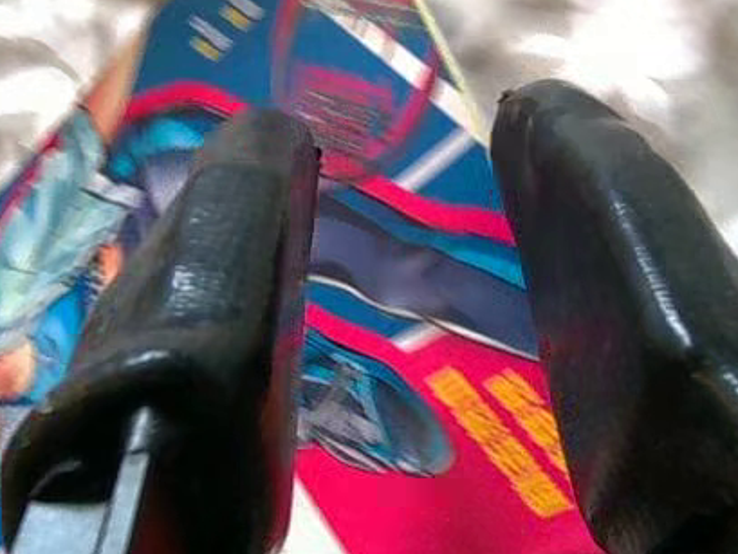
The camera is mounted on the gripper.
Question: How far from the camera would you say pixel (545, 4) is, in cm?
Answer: It's 13.2 cm away.

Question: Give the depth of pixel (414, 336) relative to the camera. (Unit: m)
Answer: Roughly 0.134 m.

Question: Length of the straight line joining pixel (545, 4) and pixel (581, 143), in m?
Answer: 0.055 m

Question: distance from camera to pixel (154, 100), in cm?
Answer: Somewhere near 18.3 cm.

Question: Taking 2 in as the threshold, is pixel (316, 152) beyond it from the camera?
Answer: yes

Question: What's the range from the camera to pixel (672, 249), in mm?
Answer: Roughly 67 mm from the viewpoint.

